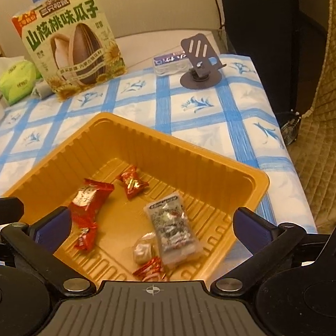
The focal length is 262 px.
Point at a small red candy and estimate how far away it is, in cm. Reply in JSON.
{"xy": [132, 181], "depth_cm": 34.2}
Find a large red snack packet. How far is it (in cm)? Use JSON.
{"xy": [91, 201], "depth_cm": 32.3}
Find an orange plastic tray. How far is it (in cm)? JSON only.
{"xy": [171, 143], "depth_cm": 30.9}
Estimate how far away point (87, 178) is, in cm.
38.7
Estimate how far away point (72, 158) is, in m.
0.368
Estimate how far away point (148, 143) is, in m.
0.337
